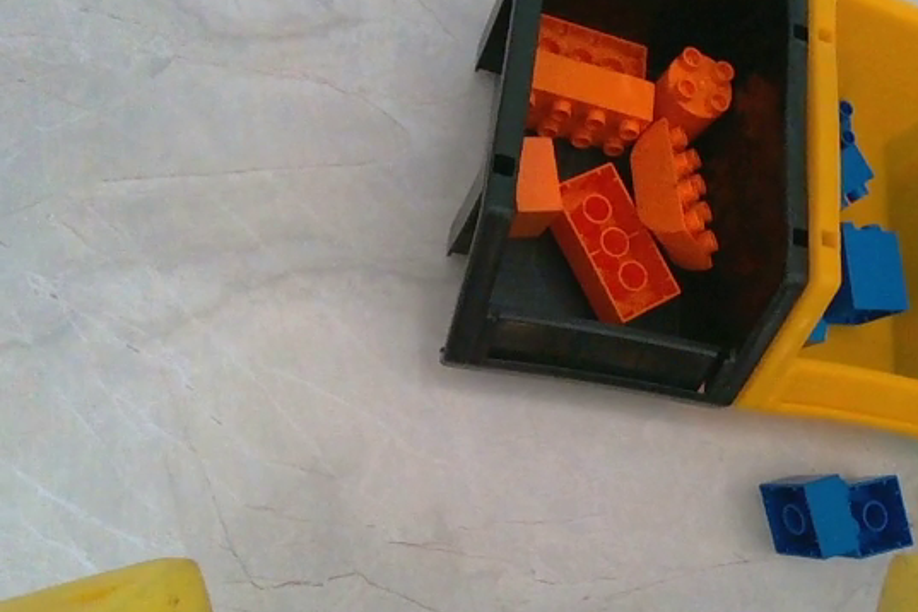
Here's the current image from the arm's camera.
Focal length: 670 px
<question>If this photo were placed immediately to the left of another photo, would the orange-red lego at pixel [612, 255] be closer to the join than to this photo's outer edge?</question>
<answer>yes</answer>
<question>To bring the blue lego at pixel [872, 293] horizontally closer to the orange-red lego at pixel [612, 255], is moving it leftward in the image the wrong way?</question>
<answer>no</answer>
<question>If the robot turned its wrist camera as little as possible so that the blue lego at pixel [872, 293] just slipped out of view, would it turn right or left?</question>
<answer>left</answer>
